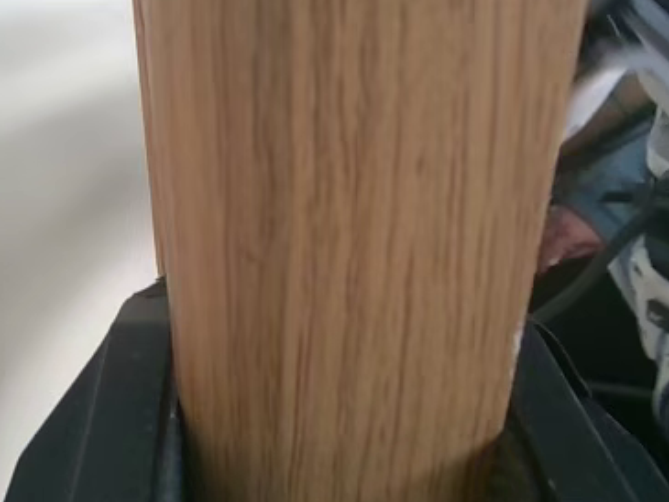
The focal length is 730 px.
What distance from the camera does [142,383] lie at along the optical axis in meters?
0.07

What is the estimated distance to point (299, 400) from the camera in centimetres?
6.1

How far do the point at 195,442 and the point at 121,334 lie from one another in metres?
0.01

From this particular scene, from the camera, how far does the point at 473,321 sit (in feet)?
0.21

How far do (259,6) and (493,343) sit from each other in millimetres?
34

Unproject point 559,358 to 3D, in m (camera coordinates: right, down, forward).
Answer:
(0.026, 0.012, 0.088)

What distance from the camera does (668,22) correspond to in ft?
0.53

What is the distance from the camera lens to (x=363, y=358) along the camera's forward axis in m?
0.06

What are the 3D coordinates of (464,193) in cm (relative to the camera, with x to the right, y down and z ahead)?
(1.0, -0.5, 5.9)

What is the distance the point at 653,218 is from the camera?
0.29 metres

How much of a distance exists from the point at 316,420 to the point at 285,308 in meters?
0.01

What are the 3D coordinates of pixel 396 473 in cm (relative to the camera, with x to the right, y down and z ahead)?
(0.5, 2.0, 6.6)

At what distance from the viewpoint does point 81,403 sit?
0.218 feet

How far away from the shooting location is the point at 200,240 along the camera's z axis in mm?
59

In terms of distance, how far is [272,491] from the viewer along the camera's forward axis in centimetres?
6.5

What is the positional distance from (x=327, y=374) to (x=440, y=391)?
0.034 feet

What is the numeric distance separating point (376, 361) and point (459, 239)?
0.01 m
